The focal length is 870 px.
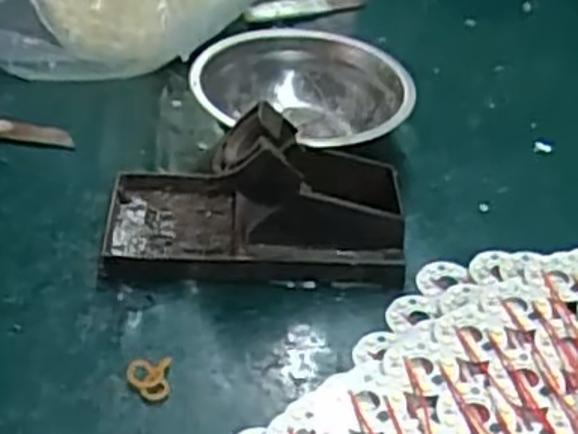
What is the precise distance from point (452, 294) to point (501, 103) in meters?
0.202

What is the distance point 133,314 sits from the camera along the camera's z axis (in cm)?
40.3

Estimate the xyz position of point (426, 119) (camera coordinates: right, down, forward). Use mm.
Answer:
(85, -60, 538)

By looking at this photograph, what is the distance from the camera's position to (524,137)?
1.759 ft

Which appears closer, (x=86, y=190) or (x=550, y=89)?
(x=86, y=190)

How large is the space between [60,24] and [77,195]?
0.157 metres

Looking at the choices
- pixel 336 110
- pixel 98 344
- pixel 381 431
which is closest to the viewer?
pixel 381 431

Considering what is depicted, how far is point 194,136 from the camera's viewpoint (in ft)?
1.654

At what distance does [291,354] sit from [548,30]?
0.369 meters

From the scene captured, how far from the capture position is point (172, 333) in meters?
0.396

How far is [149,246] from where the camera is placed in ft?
1.412

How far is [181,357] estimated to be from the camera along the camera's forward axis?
38.4 centimetres

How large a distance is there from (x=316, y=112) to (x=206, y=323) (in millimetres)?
186

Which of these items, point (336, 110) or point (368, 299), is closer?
point (368, 299)

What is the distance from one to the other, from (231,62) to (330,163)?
12.0cm

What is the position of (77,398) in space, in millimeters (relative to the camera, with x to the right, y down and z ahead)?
(-88, 76, 361)

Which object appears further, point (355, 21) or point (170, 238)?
point (355, 21)

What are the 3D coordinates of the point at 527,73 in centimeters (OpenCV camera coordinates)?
(16.4, -9.9, 59.4)

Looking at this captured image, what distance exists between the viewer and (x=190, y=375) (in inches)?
14.89

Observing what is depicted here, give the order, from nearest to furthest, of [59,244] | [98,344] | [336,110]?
[98,344] → [59,244] → [336,110]

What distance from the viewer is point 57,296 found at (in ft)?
1.336

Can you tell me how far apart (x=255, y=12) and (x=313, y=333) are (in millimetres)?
302

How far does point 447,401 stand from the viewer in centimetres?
35.0
